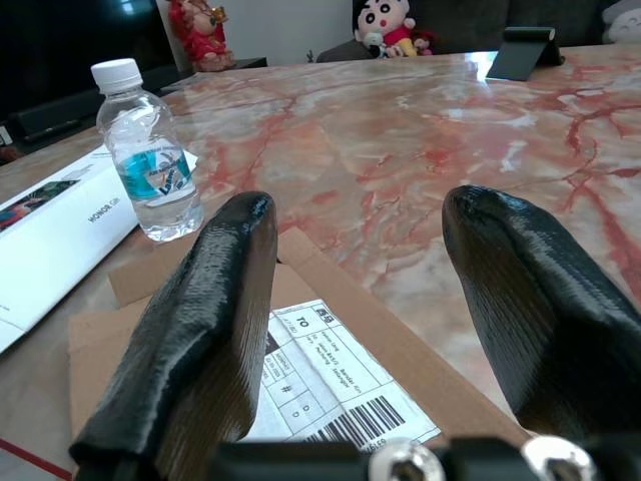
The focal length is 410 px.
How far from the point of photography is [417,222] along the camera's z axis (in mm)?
300

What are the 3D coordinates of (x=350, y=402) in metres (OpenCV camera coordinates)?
(0.014, 0.073, 0.175)

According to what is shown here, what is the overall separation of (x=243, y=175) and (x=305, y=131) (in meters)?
0.129

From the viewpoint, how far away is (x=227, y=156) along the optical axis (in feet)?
1.543

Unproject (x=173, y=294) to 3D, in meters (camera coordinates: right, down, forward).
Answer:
(-0.021, 0.009, 0.060)

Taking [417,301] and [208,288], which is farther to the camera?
[417,301]

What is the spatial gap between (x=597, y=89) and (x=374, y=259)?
0.434 metres

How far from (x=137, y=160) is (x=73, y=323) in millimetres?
117

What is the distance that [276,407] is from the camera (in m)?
0.176

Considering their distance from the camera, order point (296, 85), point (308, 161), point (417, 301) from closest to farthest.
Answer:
point (417, 301) < point (308, 161) < point (296, 85)

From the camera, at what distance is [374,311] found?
0.226 m

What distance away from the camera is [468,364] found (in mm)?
192

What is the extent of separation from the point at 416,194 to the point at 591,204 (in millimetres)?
125

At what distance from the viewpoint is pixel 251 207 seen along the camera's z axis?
0.264 feet

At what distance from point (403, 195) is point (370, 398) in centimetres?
19.6

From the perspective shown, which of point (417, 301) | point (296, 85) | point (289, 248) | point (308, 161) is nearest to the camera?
point (417, 301)

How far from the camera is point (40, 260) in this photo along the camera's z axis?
278 mm

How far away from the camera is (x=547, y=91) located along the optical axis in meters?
0.517

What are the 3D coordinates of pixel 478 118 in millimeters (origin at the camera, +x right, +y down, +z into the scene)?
(186, -134, 465)

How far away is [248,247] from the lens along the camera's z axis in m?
0.069

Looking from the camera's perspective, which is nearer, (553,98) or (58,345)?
(58,345)

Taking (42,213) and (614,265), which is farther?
(42,213)

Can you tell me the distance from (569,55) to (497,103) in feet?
0.940
